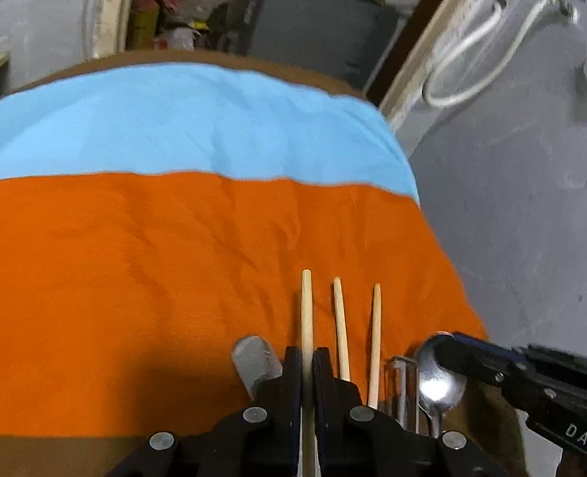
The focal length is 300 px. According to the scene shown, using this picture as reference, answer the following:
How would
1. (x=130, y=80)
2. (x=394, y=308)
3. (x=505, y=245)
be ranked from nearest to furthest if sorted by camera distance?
(x=394, y=308) < (x=130, y=80) < (x=505, y=245)

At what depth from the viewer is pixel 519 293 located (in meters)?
0.527

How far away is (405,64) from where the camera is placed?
663 millimetres

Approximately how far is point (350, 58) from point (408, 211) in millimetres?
969

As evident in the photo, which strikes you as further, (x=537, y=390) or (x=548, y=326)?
(x=548, y=326)

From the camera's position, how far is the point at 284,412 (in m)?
0.076

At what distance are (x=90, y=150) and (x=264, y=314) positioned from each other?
164mm

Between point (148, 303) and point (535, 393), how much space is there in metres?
0.183

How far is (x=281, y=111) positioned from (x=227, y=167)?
9.4cm

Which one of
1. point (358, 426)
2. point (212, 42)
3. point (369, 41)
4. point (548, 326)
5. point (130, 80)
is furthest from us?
point (212, 42)

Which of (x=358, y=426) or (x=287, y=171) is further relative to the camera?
(x=287, y=171)

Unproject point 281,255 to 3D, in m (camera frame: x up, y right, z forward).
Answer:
(-0.010, -0.007, 0.174)

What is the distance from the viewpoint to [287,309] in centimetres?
15.3

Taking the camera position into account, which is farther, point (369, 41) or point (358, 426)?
point (369, 41)

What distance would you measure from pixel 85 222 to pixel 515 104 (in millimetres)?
798

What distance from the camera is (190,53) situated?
279mm

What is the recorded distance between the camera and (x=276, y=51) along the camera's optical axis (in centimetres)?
85.8

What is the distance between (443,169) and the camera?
0.743 m

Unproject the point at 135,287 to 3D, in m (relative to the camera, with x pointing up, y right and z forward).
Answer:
(-0.021, -0.077, 0.131)

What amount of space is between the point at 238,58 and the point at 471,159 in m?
0.622

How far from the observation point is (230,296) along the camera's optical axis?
0.479 feet

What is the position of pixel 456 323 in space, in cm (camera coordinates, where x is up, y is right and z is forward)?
(-5.9, 12.0, 19.0)

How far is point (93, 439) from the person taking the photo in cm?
8.2
